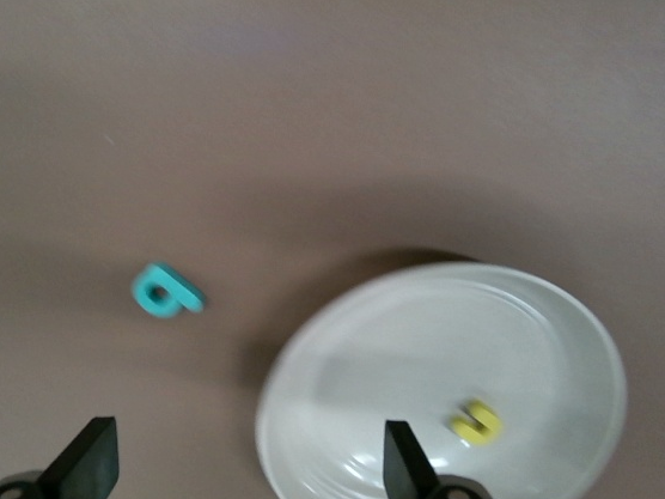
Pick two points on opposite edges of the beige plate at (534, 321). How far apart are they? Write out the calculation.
Real size ≈ 19.4 cm
Edge pixels: (255, 434), (621, 362)
Size in the image = √((621 − 255)² + (434 − 362)²) = 373 px
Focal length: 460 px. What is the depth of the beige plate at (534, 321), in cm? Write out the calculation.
Distance = focal length × real size / size in the image = 460 × 19.4 / 373 = 23.9 cm
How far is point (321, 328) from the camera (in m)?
0.236
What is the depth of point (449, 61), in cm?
20.9
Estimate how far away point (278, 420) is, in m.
0.256
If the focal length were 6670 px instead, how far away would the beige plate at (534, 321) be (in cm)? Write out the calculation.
Distance = focal length × real size / size in the image = 6670 × 19.4 / 373 = 346.9 cm
